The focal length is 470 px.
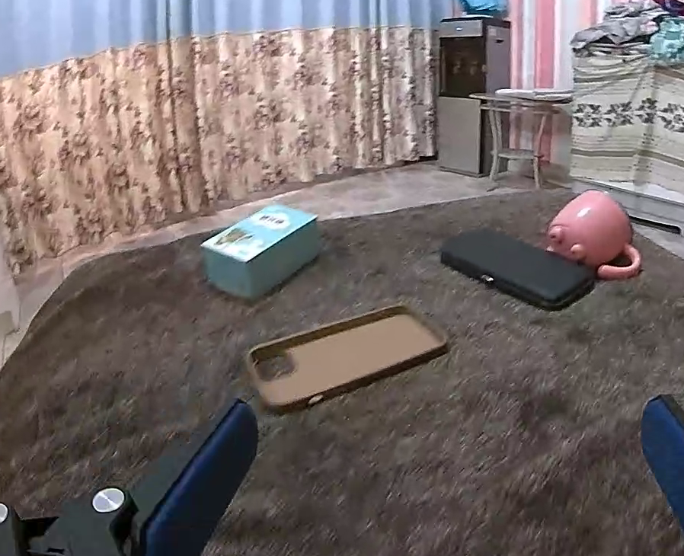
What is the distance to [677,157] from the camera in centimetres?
163.7

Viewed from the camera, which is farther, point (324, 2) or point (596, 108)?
point (324, 2)

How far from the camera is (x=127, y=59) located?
198.5cm

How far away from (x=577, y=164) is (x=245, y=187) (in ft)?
5.92

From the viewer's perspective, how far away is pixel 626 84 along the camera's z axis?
1.72 meters

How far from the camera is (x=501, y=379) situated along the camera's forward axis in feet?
1.02

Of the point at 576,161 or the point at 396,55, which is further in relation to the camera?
the point at 396,55

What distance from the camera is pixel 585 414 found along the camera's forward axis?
0.870 feet

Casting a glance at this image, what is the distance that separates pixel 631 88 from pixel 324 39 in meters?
1.73

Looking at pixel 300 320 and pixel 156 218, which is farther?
pixel 156 218

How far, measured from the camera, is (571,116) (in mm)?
2238

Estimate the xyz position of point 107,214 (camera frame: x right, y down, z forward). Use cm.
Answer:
(-122.9, -31.1, 220.2)

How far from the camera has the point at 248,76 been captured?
239.9cm

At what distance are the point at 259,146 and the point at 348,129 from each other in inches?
23.74

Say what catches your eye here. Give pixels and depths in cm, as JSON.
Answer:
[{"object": "brown furry table cover", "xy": [447, 548], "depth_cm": 20.0}, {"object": "teal box", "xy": [260, 249], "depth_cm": 45.3}, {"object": "tan phone case", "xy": [344, 358], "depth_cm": 36.3}, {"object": "tipped pink mug", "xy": [592, 236], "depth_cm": 41.7}, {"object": "black case", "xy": [516, 268], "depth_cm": 43.7}]

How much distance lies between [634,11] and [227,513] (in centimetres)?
241.0

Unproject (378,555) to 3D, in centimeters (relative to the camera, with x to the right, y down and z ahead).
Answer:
(1.1, 13.6, 20.4)

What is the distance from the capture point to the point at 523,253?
0.46 meters
